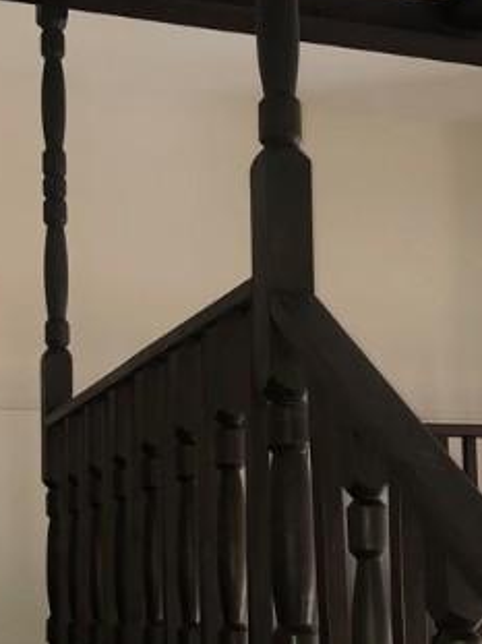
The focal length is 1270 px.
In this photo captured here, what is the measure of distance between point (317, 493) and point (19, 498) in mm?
3295

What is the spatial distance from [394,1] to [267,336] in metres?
2.74

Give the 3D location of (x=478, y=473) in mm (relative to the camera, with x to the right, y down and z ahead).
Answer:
(1002, 635, 5310)

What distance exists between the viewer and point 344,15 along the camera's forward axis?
14.5 ft

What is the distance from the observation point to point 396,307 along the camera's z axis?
5709mm

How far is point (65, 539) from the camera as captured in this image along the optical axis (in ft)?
11.1

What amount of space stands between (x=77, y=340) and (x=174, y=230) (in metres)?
0.64

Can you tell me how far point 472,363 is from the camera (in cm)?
575

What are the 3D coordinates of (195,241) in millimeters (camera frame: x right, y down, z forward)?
(-191, -333, 5444)

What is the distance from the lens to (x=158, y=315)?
209 inches

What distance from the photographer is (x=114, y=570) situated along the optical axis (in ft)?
9.20

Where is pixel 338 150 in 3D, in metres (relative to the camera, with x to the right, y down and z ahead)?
(0.43, -0.75, 5.77)

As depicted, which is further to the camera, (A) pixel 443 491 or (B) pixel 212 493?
(B) pixel 212 493

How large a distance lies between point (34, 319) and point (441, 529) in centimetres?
384

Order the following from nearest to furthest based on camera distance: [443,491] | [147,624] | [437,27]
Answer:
1. [443,491]
2. [147,624]
3. [437,27]

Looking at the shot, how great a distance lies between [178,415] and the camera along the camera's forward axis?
2387 millimetres

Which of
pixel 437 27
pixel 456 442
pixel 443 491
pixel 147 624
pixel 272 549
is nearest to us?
pixel 443 491

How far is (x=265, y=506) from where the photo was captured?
6.75 feet

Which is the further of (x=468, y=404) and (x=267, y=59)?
(x=468, y=404)

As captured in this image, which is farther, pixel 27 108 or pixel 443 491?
pixel 27 108

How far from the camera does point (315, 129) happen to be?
226 inches

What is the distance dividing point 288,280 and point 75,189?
335 cm

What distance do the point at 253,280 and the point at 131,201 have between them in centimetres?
334
